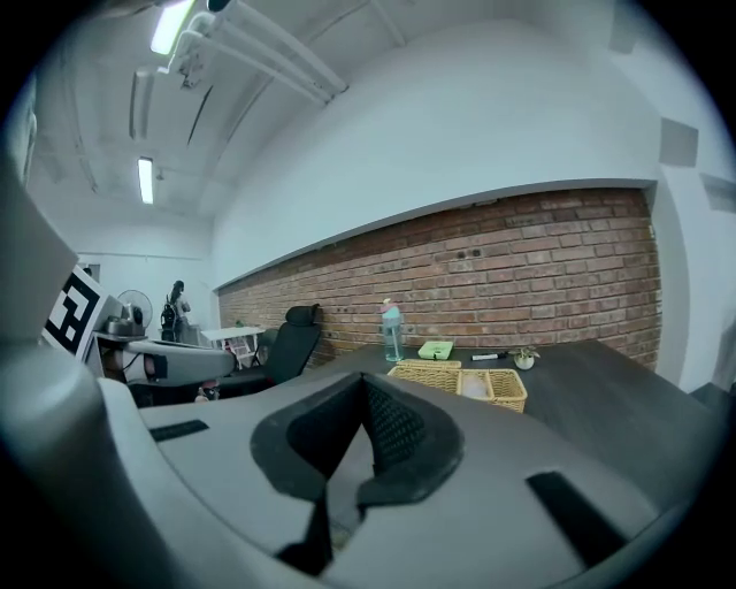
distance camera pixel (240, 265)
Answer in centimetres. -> Approximately 194.6 cm.
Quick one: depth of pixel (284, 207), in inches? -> 52.9 in from the camera.
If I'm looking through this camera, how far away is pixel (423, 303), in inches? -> About 34.4 in from the camera.
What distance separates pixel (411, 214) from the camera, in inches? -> 31.8 in from the camera.
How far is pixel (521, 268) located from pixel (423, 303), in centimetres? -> Approximately 49.5 cm.
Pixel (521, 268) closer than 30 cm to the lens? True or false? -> false
